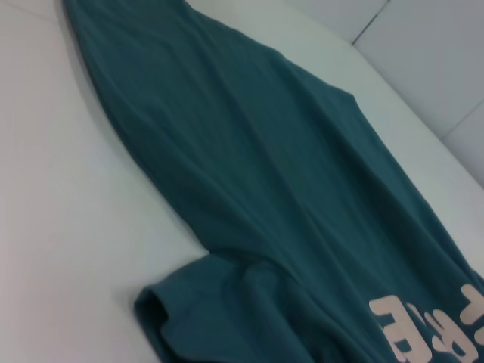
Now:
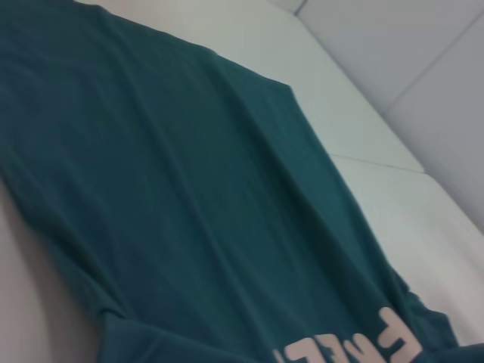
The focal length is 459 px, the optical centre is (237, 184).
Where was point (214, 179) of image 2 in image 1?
[289, 150]
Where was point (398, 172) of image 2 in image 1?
[461, 189]
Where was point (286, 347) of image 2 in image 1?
[370, 301]
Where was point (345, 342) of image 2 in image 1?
[426, 313]
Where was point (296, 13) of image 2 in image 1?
[353, 44]
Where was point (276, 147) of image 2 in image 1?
[346, 135]
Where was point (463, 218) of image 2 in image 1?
out of view
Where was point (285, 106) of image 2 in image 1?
[349, 110]
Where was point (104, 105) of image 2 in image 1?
[189, 71]
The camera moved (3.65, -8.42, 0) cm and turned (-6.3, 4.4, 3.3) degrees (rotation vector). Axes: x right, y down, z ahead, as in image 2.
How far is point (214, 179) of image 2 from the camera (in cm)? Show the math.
Same point in image 1: (289, 150)
Lens distortion: small
Corrected for the turn = (289, 150) rotated by (6.3, -4.4, -3.3) degrees = (250, 97)
Parallax in y = 97 − 179 = -82 px
Pixels from centre = 97 − 184 = -87 px
Depth = (focal length × move down − pixels from centre × move ahead) ÷ parallax = (459 × (-8.42) − (-87) × 0) ÷ (-82) = (-3864.78 − 0) ÷ (-82) = -3864.78 ÷ (-82) = 47.1 cm
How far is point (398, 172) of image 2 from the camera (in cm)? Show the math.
Same point in image 1: (461, 189)
Lens distortion: small
Corrected for the turn = (461, 189) rotated by (6.3, -4.4, -3.3) degrees = (419, 127)
Parallax in y = 127 − 172 = -45 px
Pixels from centre = 127 − 184 = -57 px
Depth = (focal length × move down − pixels from centre × move ahead) ÷ parallax = (459 × (-8.42) − (-57) × 0) ÷ (-45) = (-3864.78 − 0) ÷ (-45) = -3864.78 ÷ (-45) = 85.9 cm
